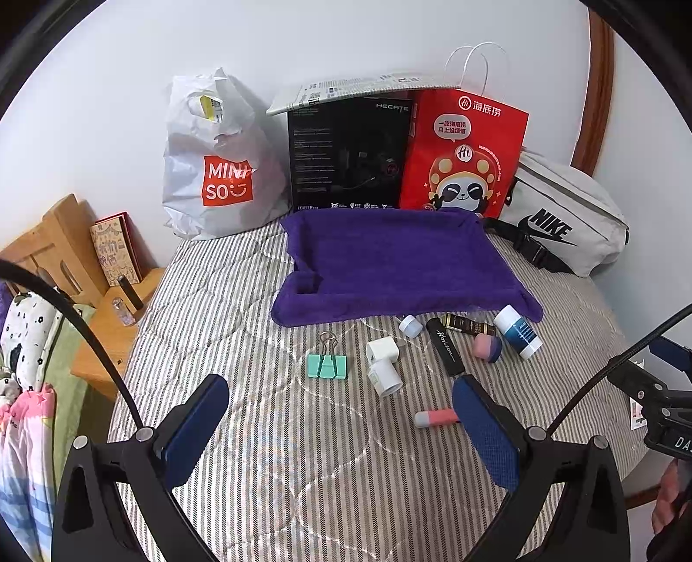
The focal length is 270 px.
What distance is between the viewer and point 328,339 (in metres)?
0.32

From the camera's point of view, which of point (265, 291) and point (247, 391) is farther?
point (265, 291)

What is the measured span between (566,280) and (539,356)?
25.3cm

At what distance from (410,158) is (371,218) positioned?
0.13 metres

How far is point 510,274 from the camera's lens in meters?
0.36

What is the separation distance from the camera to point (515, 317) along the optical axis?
0.30m

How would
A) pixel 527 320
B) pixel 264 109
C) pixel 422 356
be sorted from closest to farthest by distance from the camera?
pixel 422 356 < pixel 527 320 < pixel 264 109

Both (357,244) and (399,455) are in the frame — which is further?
(357,244)

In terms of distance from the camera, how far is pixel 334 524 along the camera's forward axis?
0.16m

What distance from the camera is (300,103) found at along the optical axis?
295 mm

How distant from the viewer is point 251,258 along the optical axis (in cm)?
42.1

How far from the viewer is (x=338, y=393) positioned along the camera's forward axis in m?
0.27

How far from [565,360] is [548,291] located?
14.9cm

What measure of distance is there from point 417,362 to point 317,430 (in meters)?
0.14

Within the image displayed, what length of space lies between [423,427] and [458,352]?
4.39 inches

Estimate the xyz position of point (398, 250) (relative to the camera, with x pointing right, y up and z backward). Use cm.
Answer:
(8.7, 5.1, -43.5)

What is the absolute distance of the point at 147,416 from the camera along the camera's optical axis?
0.22m

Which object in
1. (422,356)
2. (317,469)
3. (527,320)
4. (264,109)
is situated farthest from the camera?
(264,109)

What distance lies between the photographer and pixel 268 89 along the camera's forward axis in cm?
41.2

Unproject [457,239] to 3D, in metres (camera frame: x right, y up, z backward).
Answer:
(0.210, 0.081, -0.471)

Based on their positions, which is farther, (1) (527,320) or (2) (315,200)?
(2) (315,200)

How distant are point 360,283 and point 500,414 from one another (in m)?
0.31

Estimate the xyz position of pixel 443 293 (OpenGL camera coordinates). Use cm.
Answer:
(12.5, -1.4, -32.6)
